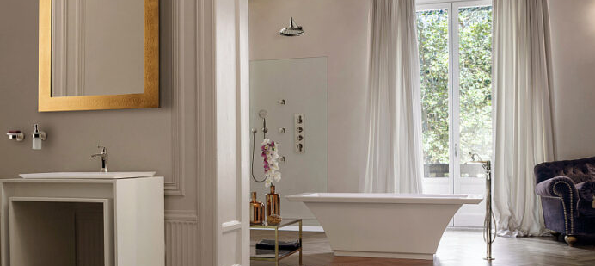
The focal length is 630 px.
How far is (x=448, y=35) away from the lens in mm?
7544

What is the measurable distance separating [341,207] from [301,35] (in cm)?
293

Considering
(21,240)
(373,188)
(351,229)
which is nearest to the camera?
(21,240)

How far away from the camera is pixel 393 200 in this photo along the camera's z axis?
17.7 feet

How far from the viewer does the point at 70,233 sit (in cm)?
415

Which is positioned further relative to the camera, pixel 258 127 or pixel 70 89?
pixel 258 127

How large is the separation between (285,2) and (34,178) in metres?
4.88

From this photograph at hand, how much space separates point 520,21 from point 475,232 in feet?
7.80

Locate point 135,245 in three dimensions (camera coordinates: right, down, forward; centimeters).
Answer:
(-92, 64, 353)

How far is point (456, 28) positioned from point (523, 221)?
2.33 m

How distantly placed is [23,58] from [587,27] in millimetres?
5701

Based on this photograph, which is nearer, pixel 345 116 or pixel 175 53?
pixel 175 53

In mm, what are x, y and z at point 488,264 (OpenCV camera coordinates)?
(1529, 1053, 5144)

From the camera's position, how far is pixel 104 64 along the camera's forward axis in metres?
4.07

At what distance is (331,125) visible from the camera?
768 centimetres

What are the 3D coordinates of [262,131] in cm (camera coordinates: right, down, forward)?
(-44, -2, 792)

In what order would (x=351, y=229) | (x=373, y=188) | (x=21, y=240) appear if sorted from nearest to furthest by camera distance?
1. (x=21, y=240)
2. (x=351, y=229)
3. (x=373, y=188)

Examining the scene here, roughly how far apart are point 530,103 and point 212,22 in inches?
170

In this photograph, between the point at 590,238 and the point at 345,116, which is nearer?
the point at 590,238

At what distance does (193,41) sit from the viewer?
389cm

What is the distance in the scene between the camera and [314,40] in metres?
7.77

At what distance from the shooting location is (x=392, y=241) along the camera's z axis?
547cm

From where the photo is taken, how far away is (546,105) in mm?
6870
